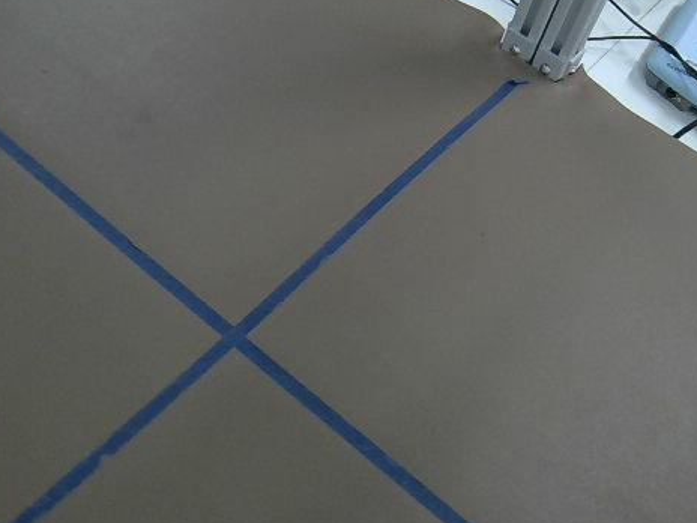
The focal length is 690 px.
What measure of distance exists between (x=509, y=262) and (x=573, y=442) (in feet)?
0.449

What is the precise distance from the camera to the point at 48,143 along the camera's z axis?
0.508 meters

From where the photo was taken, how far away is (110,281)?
0.450m

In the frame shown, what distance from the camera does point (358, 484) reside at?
394 mm

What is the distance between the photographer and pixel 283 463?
0.396 metres

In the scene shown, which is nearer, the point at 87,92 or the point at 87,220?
the point at 87,220

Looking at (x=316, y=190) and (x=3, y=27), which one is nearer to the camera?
(x=316, y=190)

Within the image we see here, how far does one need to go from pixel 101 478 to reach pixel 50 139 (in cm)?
25.8

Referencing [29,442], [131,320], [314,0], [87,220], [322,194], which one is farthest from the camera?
[314,0]

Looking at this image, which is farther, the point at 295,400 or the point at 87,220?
the point at 87,220

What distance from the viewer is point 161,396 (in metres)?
0.410

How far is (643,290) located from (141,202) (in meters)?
0.365

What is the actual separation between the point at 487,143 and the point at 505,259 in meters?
0.115

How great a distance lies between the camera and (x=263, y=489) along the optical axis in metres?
0.386

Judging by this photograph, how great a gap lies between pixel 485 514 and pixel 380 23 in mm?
438

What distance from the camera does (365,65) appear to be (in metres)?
0.601

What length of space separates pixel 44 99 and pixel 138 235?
0.478 feet

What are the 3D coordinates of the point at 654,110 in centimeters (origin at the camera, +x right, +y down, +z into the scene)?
(34.4, -17.0, 77.9)

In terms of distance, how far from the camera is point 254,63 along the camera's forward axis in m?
0.584

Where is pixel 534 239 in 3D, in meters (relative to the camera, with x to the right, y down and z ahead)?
(0.138, -0.016, 0.516)

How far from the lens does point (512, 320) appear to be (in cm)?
47.2

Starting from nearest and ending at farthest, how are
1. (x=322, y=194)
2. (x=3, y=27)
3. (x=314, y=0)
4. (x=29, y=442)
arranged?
1. (x=29, y=442)
2. (x=322, y=194)
3. (x=3, y=27)
4. (x=314, y=0)

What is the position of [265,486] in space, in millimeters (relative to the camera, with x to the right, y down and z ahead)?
(-47, 126, 387)
